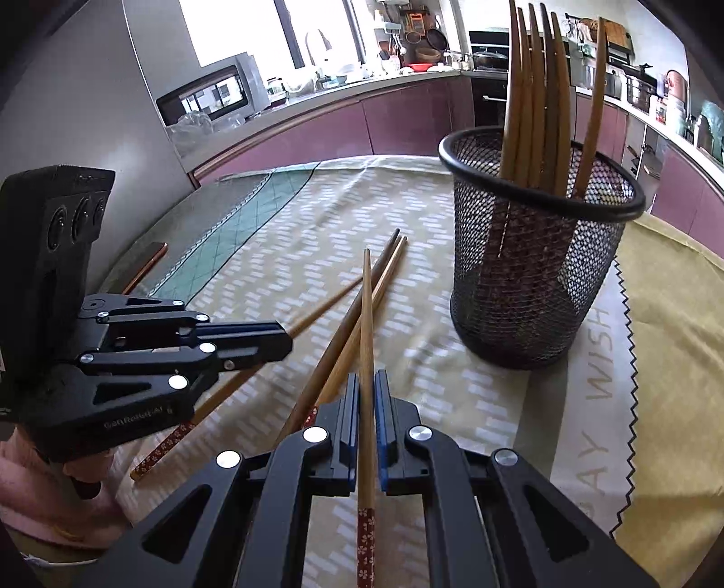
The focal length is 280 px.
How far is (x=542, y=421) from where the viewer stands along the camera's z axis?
0.348ft

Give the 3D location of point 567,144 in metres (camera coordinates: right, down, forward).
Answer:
(0.097, -0.081, 0.088)

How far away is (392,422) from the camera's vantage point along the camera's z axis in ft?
0.28

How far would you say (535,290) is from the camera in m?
0.09

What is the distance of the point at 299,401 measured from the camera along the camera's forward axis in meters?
0.14

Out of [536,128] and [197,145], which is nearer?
[536,128]

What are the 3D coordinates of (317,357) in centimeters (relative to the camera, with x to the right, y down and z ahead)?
(-2.7, 2.6, 16.0)

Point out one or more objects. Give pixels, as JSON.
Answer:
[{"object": "pink sleeve", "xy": [27, 480]}, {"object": "black wire-mesh cylindrical holder", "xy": [539, 253]}]

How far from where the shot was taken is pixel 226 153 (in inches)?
21.94

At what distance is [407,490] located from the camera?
6.8 cm

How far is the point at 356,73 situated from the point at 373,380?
2051 mm

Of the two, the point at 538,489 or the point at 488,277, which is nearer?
the point at 538,489

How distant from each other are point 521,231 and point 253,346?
129 mm

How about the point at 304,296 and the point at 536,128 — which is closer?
the point at 536,128

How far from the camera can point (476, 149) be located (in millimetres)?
109

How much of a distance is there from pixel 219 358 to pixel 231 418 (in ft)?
0.17

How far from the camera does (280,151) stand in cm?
68.8

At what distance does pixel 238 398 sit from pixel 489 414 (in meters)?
0.14
